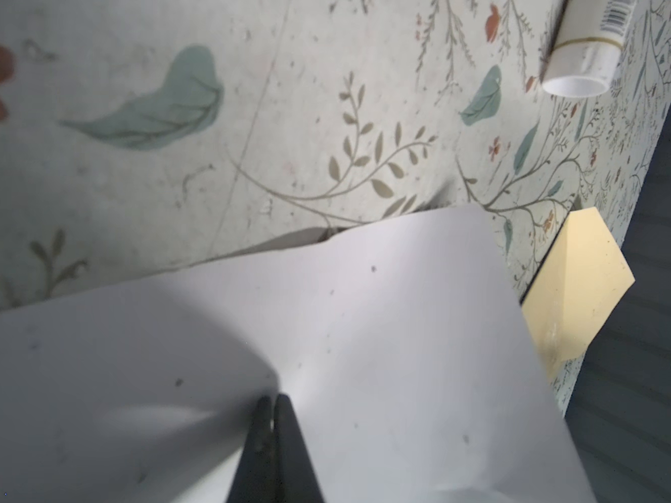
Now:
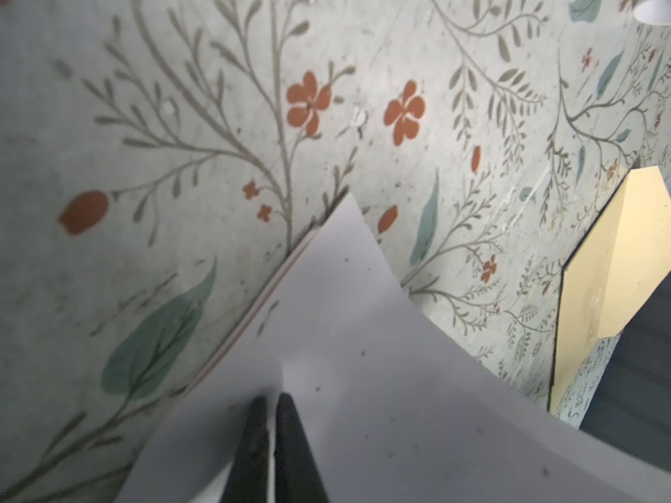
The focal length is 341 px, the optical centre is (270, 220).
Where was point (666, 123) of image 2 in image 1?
[604, 155]
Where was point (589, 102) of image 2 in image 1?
[506, 181]
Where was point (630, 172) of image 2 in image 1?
[570, 215]
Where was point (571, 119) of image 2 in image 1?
[487, 205]
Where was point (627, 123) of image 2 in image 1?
[557, 176]
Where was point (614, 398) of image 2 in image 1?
[588, 404]
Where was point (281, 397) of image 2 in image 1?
on the gripper
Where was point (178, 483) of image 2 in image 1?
out of view
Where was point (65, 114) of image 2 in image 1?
out of view
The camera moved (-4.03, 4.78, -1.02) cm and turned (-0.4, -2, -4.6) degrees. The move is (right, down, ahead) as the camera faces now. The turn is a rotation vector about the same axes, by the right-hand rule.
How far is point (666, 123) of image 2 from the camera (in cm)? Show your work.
Same point in image 1: (604, 155)
Lens distortion: small
Without the rotation = (604, 155) rotated by (0.4, 2, 4.6) degrees = (633, 179)
Disparity in y = 179 - 123 = 56 px
Pixels from centre = 179 - 220 = -41 px
Depth = (focal length × move down - pixels from centre × move ahead) / disparity = (341 × 4.78 - (-41) × (-1.02)) / 56 = (1629.98 - 41.82) / 56 = 1588.16 / 56 = 28.4 cm
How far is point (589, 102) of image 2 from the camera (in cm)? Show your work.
Same point in image 1: (506, 181)
Lens distortion: small, but non-square pixels can throw off triangulation
Depth by eye ≈ 17.7 cm
